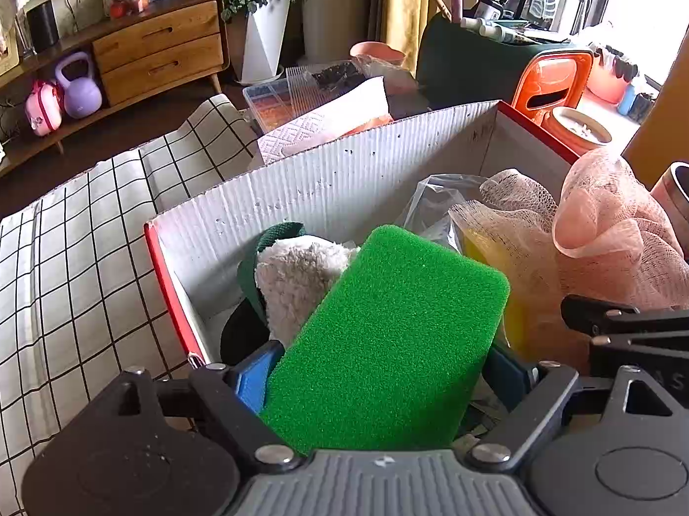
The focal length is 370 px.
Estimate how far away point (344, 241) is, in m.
0.28
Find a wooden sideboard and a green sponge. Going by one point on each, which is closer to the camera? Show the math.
Wooden sideboard: at (163, 47), depth: about 100.4 cm
Green sponge: at (383, 368), depth: about 12.1 cm
Comparison: 12.1 < 100.4
Closer to the camera: green sponge
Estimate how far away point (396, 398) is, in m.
0.12
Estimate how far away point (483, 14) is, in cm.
32.8
